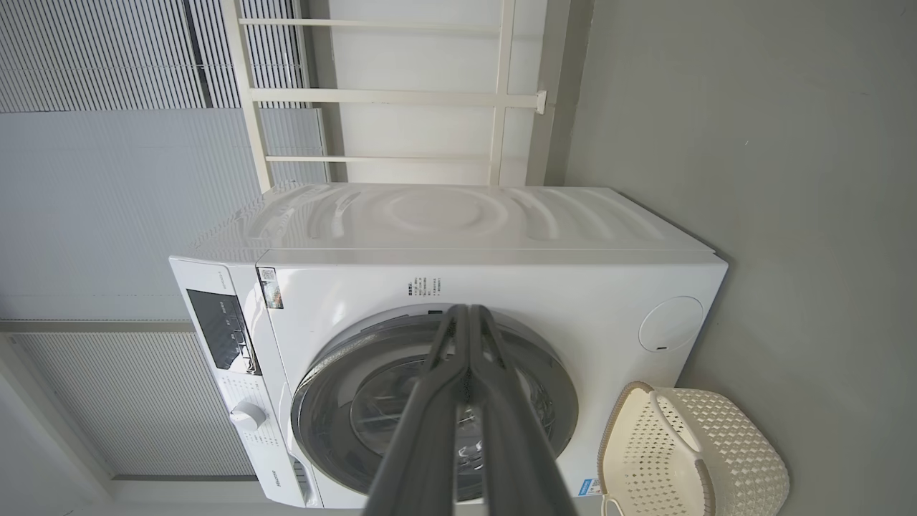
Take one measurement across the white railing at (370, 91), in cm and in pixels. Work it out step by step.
Real size ~ 74.6 cm
Opposite edges: (239, 95), (507, 88)
Size in pixels = sqrt((507 - 239)**2 + (95 - 88)**2) = 268 px
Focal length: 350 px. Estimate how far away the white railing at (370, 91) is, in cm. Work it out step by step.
Depth = focal length * real size / size in pixels = 350 * 74.6 / 268 = 97.4 cm
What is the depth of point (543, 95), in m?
1.028
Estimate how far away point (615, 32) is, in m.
0.835
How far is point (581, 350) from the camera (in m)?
0.543
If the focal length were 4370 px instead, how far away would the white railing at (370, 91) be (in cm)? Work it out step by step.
Depth = focal length * real size / size in pixels = 4370 * 74.6 / 268 = 1216.4 cm
